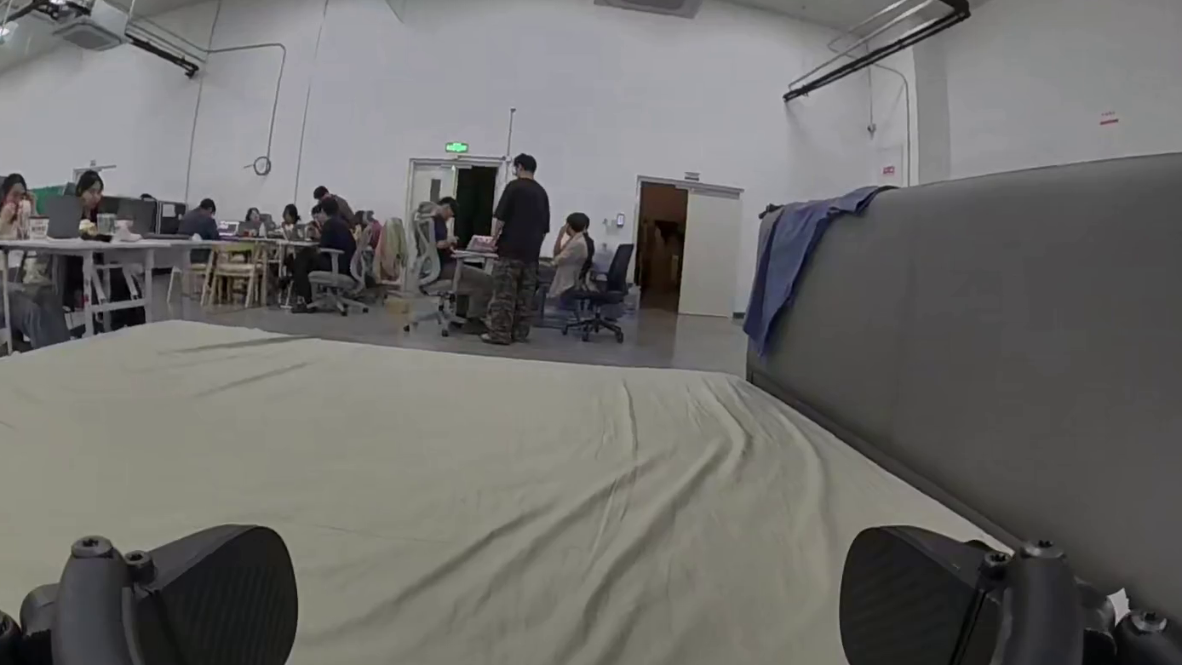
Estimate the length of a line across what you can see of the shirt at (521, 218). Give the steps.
Actual size ≈ 69.1 cm
Endpoints: (521, 178), (521, 260)
Size in pixels = 260 - 178 = 82 px
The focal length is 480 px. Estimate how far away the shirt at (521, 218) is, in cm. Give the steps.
Depth = focal length · actual size / size in pixels = 480 · 69.1 / 82 = 404.5 cm
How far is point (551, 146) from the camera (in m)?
7.18
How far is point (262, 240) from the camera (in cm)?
479.4
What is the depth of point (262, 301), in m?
4.83
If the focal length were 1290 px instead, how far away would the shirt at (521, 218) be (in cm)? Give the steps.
Depth = focal length · actual size / size in pixels = 1290 · 69.1 / 82 = 1087.1 cm
